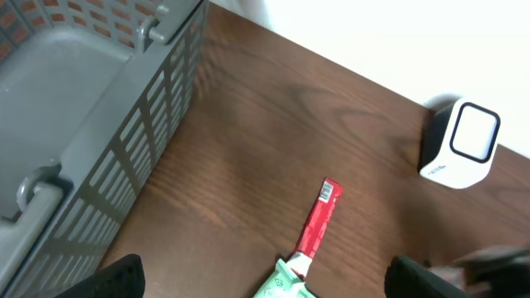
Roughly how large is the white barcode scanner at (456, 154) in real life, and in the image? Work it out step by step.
Physical span ≈ 13.4 cm
Opposite edges: (446, 185), (473, 103)
Apparent span = √((473 − 446)² + (185 − 103)²) = 86 px
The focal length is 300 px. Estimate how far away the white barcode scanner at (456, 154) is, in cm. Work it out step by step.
Depth = focal length × physical span ÷ apparent span = 300 × 13.4 ÷ 86 = 46.7 cm
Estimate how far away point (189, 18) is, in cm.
18.4
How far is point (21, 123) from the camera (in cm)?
38.1
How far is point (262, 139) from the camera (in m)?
0.467
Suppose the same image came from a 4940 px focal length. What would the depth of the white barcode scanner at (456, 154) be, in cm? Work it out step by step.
Depth = focal length × physical span ÷ apparent span = 4940 × 13.4 ÷ 86 = 769.7 cm
